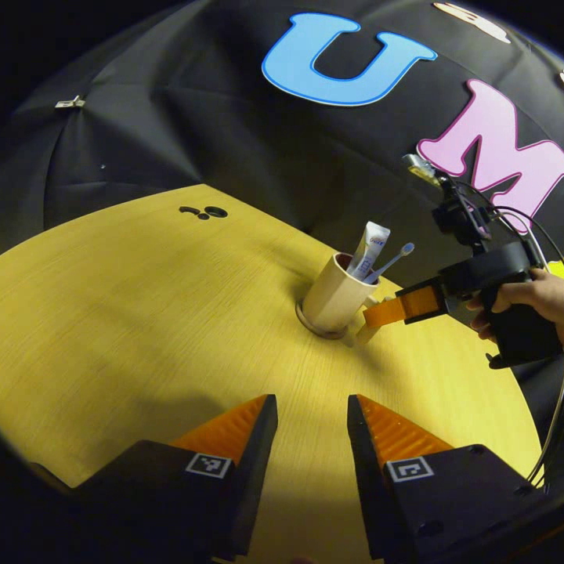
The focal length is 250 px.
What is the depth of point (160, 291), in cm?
26.6
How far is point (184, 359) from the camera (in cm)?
21.8
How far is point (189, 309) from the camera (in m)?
0.27
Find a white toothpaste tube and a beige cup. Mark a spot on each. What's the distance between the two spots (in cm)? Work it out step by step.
White toothpaste tube: pixel (376, 233), depth ≈ 31.0 cm
Beige cup: pixel (338, 294), depth ≈ 32.4 cm
Difference across the image ≈ 10.2 cm
Depth difference = 32.4 - 31.0 = 1.4 cm
Distance = sqrt(difference across the image^2 + depth difference^2) = sqrt(10.2^2 + 1.4^2) = 10.3 cm
